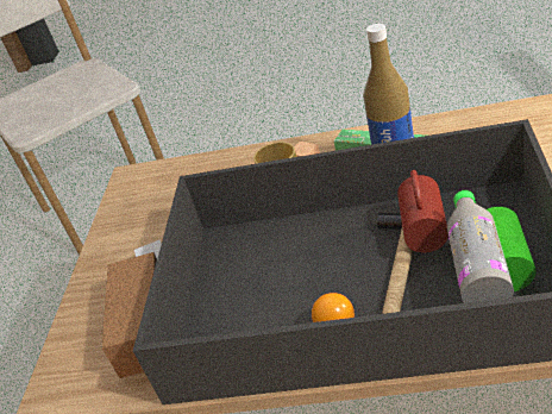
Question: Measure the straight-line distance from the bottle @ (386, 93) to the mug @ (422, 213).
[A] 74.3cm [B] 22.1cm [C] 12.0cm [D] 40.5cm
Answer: [B] 22.1cm

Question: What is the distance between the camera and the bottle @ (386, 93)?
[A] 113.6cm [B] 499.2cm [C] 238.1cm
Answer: [A] 113.6cm

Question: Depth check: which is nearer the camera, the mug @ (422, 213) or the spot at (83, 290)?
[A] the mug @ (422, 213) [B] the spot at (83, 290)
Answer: [A] the mug @ (422, 213)

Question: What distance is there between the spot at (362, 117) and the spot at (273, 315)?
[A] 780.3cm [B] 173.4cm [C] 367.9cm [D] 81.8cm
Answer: [B] 173.4cm

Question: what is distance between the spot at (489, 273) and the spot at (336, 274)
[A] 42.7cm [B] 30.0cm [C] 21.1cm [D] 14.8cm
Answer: [B] 30.0cm

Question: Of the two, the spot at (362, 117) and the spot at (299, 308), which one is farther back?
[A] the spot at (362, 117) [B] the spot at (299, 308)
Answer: [A] the spot at (362, 117)

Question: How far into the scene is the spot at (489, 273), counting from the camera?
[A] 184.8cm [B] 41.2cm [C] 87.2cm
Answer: [C] 87.2cm

